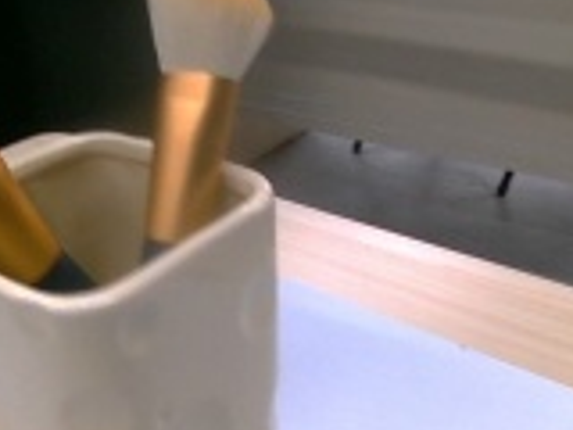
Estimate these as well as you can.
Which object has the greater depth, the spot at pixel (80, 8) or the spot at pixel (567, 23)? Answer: The spot at pixel (567, 23).
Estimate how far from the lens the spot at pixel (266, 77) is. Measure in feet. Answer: Approx. 5.6 feet.
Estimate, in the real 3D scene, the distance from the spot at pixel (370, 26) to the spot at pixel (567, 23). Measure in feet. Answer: Approx. 1.1 feet.
